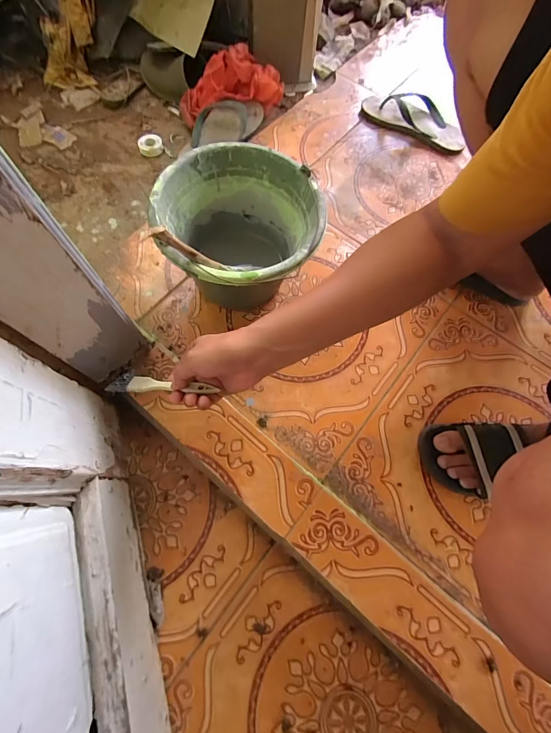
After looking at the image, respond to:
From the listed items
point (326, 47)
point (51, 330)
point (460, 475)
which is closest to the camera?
point (51, 330)

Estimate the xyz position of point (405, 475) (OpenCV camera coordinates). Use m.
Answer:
(0.194, 0.162, 0.545)

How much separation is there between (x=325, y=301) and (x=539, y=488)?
23.6cm

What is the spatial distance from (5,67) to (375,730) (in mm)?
1439

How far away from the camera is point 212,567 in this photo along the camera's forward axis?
0.52m

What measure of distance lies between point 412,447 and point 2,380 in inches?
20.90

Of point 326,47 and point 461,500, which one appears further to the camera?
point 326,47

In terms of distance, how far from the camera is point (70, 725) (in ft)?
0.94

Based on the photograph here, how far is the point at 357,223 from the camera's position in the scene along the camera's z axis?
68.7cm

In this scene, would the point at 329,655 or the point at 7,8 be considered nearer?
the point at 329,655

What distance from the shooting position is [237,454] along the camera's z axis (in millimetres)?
507

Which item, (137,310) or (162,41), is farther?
(162,41)

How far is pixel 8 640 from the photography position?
0.24m

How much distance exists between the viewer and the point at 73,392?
0.42 metres

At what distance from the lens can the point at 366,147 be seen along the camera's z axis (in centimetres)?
75.1

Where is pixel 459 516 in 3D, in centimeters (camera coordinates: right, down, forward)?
(26.5, 21.5, 52.9)

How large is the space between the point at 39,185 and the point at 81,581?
743 millimetres

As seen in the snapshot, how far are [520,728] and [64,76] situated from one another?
1404 millimetres

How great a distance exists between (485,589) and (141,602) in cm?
41.0

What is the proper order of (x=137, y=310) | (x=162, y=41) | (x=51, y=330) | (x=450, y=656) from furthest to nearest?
(x=162, y=41), (x=137, y=310), (x=450, y=656), (x=51, y=330)

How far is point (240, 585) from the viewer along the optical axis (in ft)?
1.67

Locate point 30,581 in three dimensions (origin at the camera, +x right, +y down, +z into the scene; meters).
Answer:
(-0.193, 0.167, 0.278)

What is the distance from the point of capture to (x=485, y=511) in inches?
20.95
